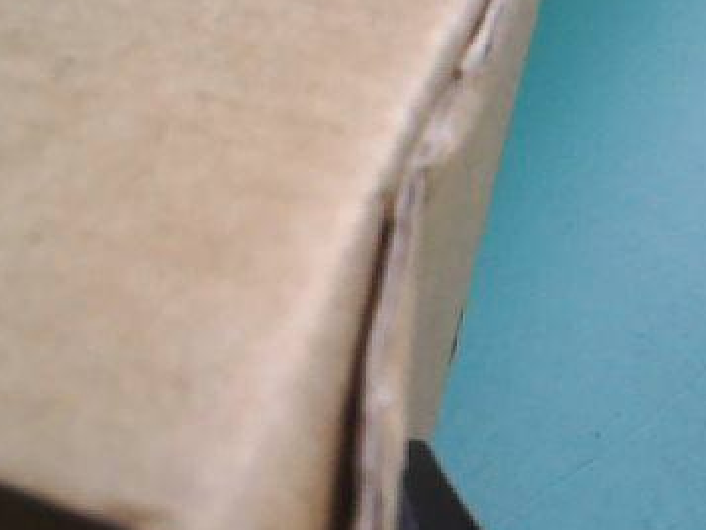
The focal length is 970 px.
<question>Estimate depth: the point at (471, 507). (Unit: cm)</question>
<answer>about 26.3 centimeters</answer>
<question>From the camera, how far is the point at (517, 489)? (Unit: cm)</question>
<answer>about 26.7 centimeters</answer>
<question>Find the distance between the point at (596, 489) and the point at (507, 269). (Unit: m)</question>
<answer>about 0.076 meters</answer>
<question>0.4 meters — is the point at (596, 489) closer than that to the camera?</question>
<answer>yes</answer>
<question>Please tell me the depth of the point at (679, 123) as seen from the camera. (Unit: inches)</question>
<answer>about 14.2 inches</answer>
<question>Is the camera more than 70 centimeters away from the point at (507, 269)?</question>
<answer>no</answer>
